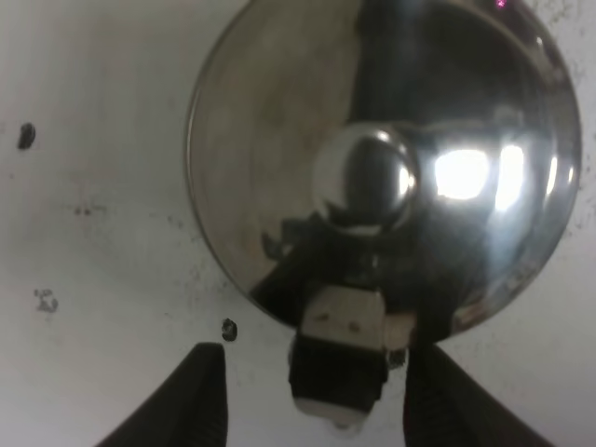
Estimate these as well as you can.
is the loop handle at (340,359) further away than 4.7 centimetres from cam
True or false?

true

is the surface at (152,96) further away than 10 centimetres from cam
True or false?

true

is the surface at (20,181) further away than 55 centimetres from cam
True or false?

false

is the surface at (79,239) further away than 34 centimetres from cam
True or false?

false

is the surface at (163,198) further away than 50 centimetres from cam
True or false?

false

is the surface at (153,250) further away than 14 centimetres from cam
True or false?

true

